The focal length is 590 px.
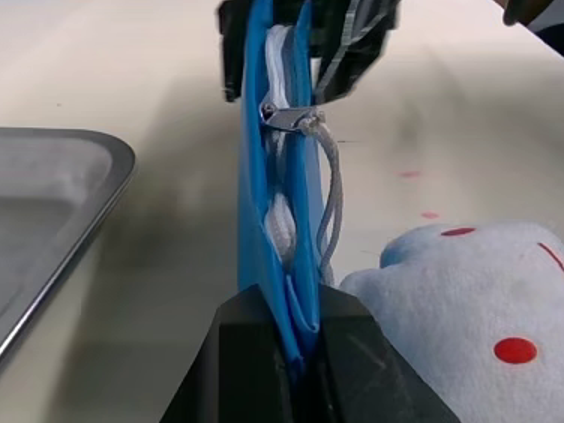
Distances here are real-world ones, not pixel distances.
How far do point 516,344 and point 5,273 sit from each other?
0.614ft

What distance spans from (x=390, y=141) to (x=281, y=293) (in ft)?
0.793

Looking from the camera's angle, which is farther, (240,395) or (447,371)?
(447,371)

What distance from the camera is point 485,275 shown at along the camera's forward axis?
13.8cm

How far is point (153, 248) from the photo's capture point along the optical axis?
23.3 centimetres

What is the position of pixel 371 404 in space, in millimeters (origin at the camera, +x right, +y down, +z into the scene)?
(10, 21, 65)

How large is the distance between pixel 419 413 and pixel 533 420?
0.062m

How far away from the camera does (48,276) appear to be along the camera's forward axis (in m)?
0.196

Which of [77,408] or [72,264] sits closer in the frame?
[77,408]

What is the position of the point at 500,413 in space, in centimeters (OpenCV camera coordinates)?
(4.2, 3.9, 11.7)

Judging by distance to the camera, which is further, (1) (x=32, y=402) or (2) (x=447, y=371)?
(1) (x=32, y=402)

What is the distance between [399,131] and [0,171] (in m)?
0.202

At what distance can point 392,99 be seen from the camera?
0.357 metres

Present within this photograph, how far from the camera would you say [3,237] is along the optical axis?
248 mm

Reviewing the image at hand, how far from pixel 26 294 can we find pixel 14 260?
0.052 meters

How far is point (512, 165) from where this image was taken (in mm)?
282

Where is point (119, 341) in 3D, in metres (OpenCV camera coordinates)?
(-0.053, 0.042, 0.189)

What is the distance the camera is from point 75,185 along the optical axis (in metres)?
0.270

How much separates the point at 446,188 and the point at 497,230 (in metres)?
0.117

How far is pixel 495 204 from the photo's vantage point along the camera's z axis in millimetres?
254

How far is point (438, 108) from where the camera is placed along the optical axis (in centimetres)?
34.2

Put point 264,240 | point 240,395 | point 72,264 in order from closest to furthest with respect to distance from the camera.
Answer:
point 240,395
point 264,240
point 72,264

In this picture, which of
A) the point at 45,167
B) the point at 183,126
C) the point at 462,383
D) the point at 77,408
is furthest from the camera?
the point at 183,126
